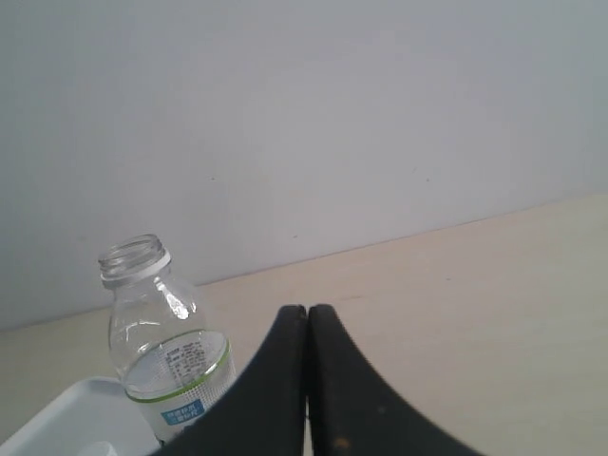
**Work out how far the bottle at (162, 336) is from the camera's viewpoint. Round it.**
11 in

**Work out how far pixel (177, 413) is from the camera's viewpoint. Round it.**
11 in

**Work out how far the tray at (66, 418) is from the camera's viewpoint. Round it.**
21 in

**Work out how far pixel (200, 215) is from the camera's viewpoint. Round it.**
28 in

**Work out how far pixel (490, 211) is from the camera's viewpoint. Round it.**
27 in

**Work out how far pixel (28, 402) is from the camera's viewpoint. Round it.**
23 in

